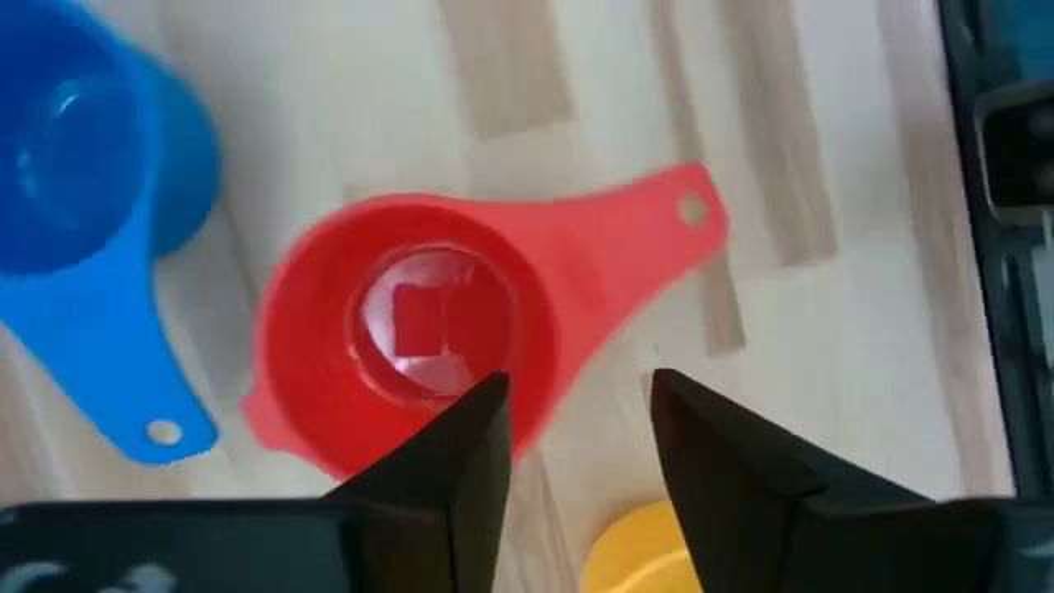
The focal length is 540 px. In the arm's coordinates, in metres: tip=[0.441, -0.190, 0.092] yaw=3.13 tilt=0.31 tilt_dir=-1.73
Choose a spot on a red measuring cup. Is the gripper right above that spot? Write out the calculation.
Red measuring cup: at (414, 331)
Going straight down, the gripper lands at: (562, 364)
Offset right in the picture: about -0.050 m
Offset up in the picture: about 0.004 m
Picture right, in the arm's axes = (cos(yaw), sin(yaw)) = (cos(3.13), sin(3.13)) = (-1.000, 0.012)
Picture up, in the arm's axes = (-sin(yaw), cos(yaw)) = (-0.012, -1.000)
Move = offset right * picture right + offset up * picture up = -0.050 * (-1.000, 0.012) + 0.004 * (-0.012, -1.000) = (0.050, -0.005) m
New position = tip + move = (0.441, -0.190) + (0.050, -0.005) = (0.491, -0.195) m
Length of the move = sqrt(0.050^2 + (-0.005)^2) = 0.050 m
Lined up (within 0.02 m)? 0.050 >= 0.02, so no
